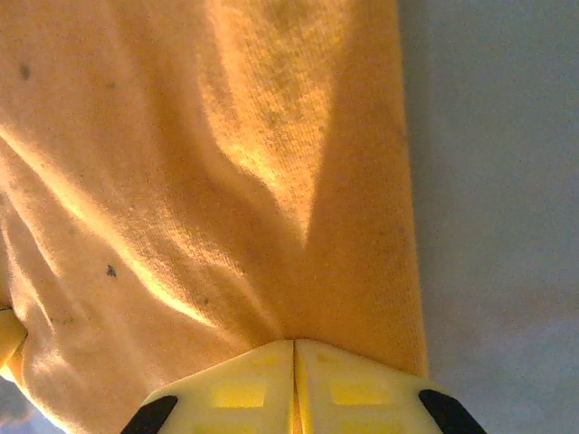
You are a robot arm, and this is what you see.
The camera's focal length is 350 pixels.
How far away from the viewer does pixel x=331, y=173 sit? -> 7.1 cm
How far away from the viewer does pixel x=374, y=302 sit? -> 7.6 cm
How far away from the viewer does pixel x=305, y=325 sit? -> 8.7 cm
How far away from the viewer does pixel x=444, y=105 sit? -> 5.6 cm
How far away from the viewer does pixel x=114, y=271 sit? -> 12.1 cm
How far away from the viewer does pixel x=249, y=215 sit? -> 8.5 cm
